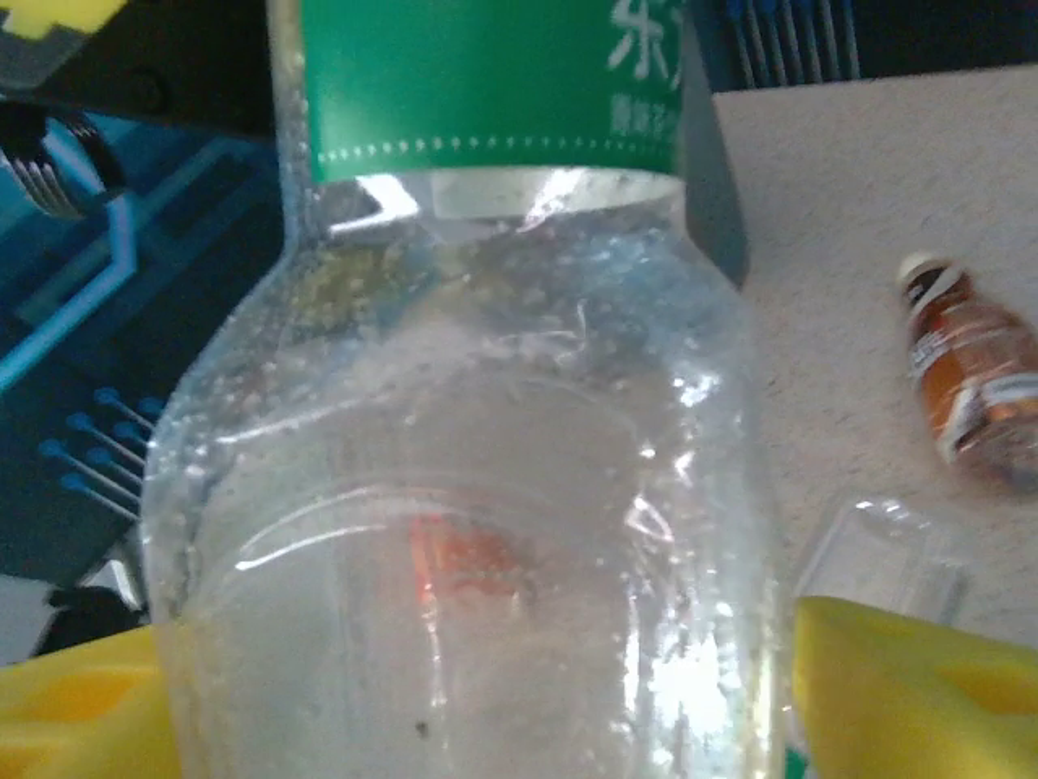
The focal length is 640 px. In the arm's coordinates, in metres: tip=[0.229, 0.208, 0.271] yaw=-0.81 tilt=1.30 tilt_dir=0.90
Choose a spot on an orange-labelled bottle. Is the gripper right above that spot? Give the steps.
Orange-labelled bottle: at (970, 348)
Where the gripper would land: below the picture
Offset right in the picture ≈ 0.143 m
Offset up in the picture ≈ 0.195 m
Picture right, in the arm's axes = (cos(yaw), sin(yaw)) = (cos(-0.81), sin(-0.81)) = (0.689, -0.724)
Picture up, in the arm's axes = (-sin(yaw), cos(yaw)) = (0.724, 0.689)
Move = offset right · picture right + offset up · picture up = 0.143 · (0.689, -0.724) + 0.195 · (0.724, 0.689) = (0.240, 0.031) m
Target = tip + move = (0.229, 0.208) + (0.240, 0.031) = (0.469, 0.239) m
Distance to move = √(0.240² + 0.031²) = 0.242 m
Lined up (within 0.02 m)? 0.242 ≥ 0.02, so no
